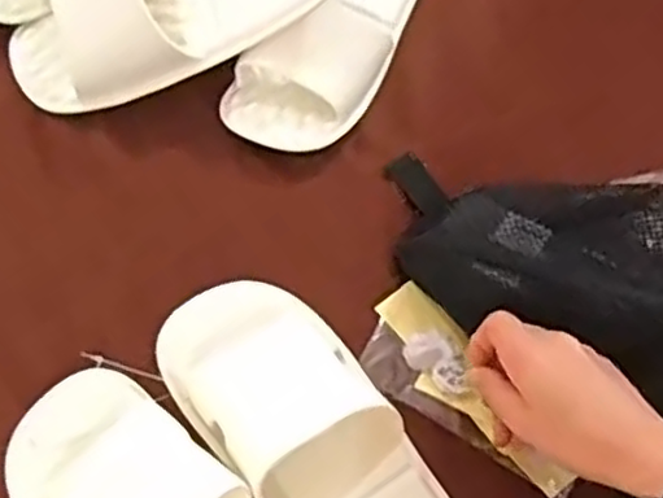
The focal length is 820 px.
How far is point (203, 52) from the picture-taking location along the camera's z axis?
617 millimetres

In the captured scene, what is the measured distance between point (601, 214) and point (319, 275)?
0.186 m

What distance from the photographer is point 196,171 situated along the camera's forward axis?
0.607 m

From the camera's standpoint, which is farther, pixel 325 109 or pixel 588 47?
pixel 588 47

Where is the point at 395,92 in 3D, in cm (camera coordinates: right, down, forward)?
(4.7, -12.0, 66.6)

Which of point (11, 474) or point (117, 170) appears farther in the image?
point (117, 170)

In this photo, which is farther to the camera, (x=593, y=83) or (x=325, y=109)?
(x=593, y=83)

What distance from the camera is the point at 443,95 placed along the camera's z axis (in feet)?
2.230

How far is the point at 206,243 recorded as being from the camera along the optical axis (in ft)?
1.930

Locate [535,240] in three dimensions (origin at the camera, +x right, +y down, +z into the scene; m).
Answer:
(0.128, -0.004, 0.550)

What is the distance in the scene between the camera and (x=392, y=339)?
576 millimetres

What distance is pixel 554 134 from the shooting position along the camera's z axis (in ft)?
2.321

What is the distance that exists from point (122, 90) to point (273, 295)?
194mm

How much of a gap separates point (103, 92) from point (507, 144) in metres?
0.321

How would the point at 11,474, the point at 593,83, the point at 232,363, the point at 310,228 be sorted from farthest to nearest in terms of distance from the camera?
the point at 593,83
the point at 310,228
the point at 232,363
the point at 11,474

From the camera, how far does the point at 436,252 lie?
1.851ft

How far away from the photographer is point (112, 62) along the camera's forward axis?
0.603 m

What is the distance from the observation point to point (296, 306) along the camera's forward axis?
56.2 cm

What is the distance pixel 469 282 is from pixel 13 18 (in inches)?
15.91

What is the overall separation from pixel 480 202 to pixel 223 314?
7.46 inches

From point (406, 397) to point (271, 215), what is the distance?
162 millimetres

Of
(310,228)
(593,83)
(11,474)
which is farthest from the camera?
(593,83)

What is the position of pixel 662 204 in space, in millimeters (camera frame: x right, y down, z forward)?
(207, -27, 558)
